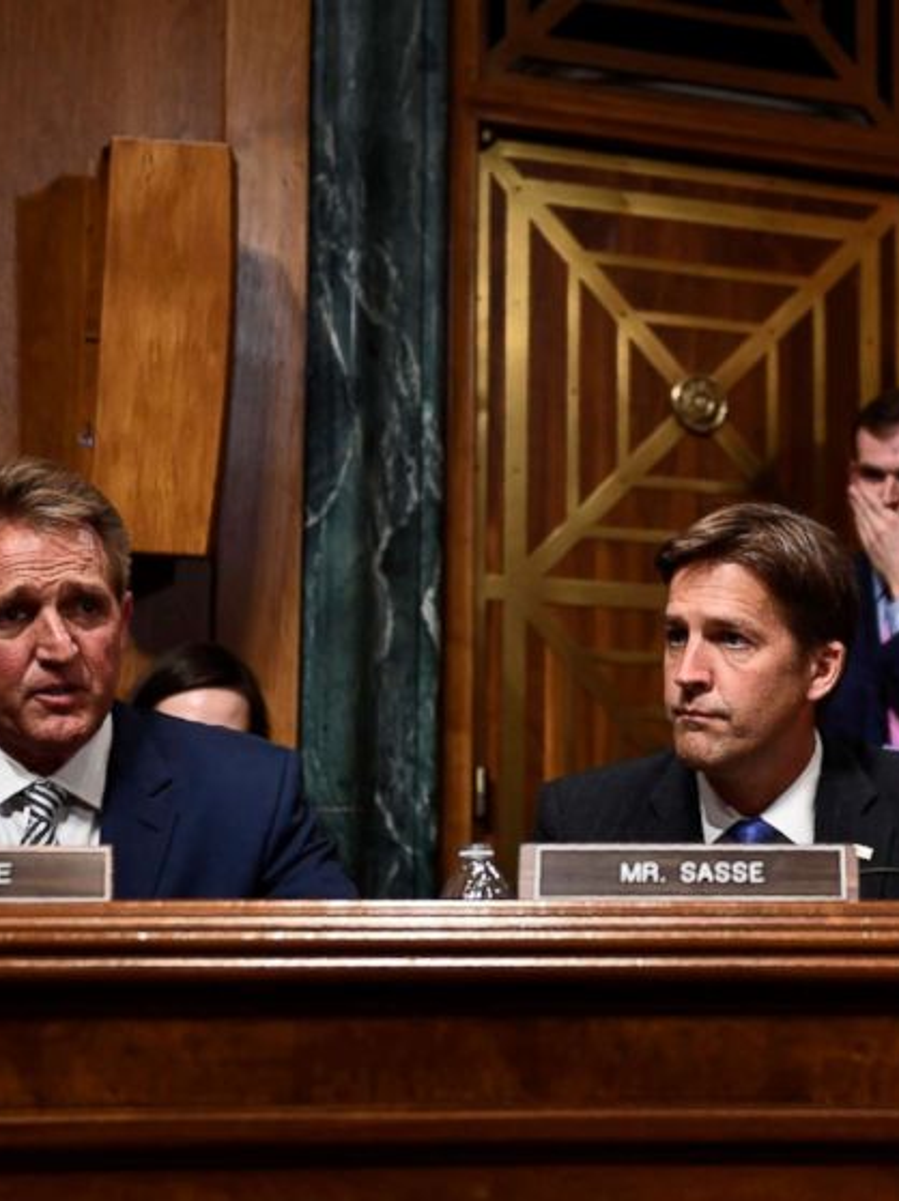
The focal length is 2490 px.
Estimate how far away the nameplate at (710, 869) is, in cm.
204.9
